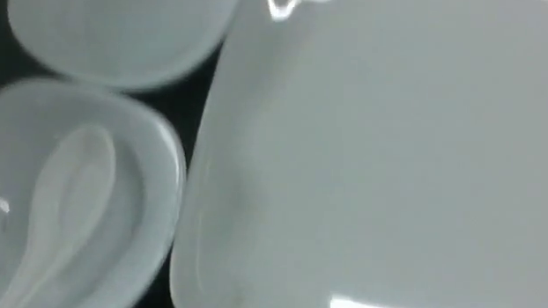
(1) What depth would a depth sensor at the camera report for point (231, 61)? Measure in cm. Format: JSON
Solution: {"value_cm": 46.2}
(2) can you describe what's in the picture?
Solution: it's a blurry close-up of white tableware on a dark surface, with a large glossy plate or tray on the right and two smaller dishes on the left, one with a spoon in it.
(3) What's the camera depth reading for point (499, 36)? Measure in cm. Format: JSON
Solution: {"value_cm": 44.9}
(4) What is the distance between the camera and the spoon @ (54, 220)? Measure in cm. Format: JSON
Solution: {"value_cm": 43.0}
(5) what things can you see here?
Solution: a white spoon in a small white bowl, another small white dish, and a big white plate or tray.
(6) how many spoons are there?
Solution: just one
